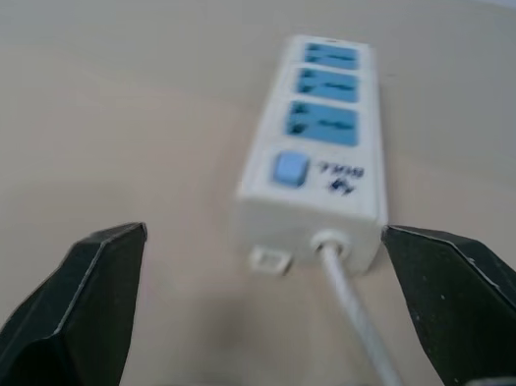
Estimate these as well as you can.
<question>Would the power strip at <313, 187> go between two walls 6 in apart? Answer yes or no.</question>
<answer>yes</answer>
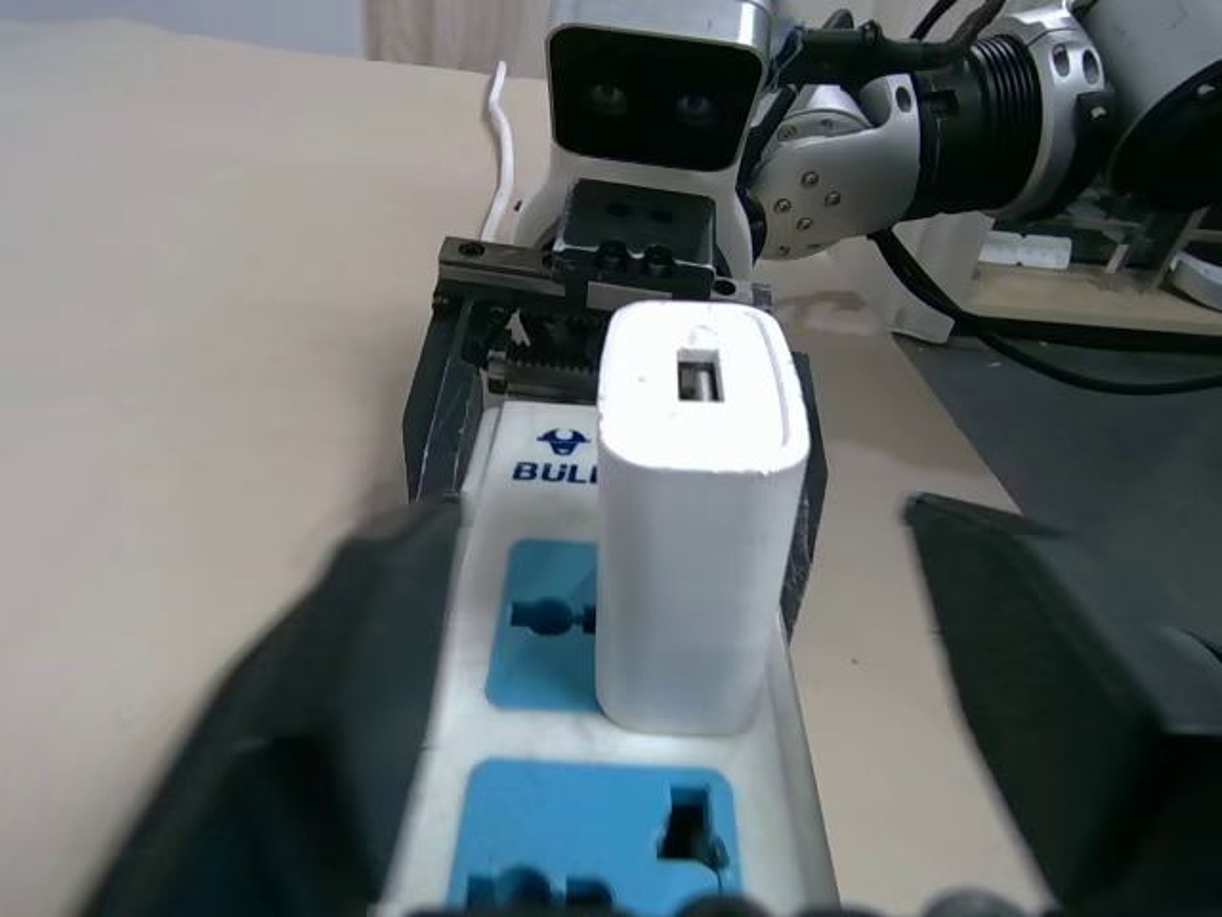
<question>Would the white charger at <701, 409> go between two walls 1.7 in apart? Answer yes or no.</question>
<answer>yes</answer>
